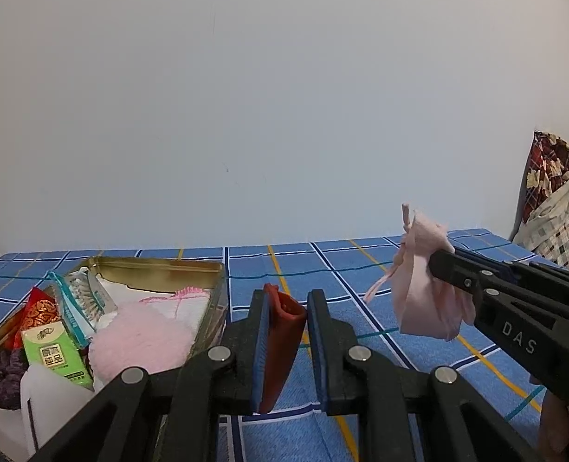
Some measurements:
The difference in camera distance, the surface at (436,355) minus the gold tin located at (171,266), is -93 mm.
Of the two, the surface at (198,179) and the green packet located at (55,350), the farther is the surface at (198,179).
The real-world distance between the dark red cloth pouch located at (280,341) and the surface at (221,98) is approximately 415 mm.
